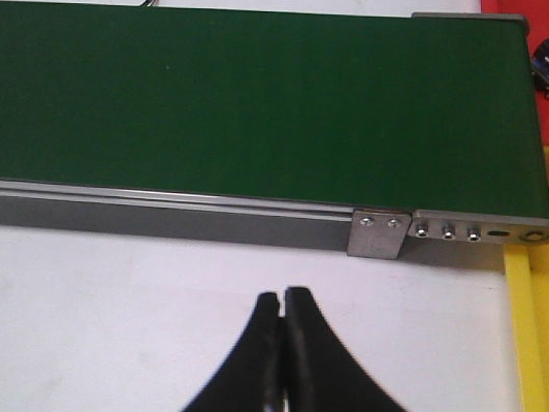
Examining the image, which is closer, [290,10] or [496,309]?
[496,309]

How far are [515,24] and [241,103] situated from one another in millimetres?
193

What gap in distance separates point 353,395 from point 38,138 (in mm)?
304

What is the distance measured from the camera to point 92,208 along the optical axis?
0.327m

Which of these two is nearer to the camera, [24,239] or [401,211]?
[401,211]

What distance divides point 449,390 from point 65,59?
32.7 centimetres

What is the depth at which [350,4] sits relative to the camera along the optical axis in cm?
45.4

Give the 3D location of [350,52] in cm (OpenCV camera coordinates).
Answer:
(5.1, -10.3, 33.8)

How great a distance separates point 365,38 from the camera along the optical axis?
0.342 metres

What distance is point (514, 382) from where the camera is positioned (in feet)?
1.008

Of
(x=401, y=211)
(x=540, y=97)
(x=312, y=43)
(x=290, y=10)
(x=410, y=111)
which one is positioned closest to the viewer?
(x=401, y=211)

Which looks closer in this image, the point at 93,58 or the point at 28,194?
the point at 28,194

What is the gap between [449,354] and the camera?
1.039ft

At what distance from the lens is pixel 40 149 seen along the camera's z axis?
318 mm

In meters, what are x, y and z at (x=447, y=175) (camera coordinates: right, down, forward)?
(0.100, -0.018, 0.294)

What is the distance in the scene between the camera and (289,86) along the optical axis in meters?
0.329

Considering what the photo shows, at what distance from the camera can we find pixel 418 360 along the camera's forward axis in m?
0.316

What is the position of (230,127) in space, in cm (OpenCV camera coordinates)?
(-2.8, -4.9, 31.8)

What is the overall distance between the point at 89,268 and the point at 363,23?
25.5cm

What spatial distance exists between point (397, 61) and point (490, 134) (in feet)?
0.252

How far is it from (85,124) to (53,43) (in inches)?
3.02

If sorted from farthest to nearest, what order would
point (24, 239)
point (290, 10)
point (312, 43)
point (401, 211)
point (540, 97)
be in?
point (290, 10)
point (540, 97)
point (24, 239)
point (312, 43)
point (401, 211)

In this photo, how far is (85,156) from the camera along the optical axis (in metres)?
0.314
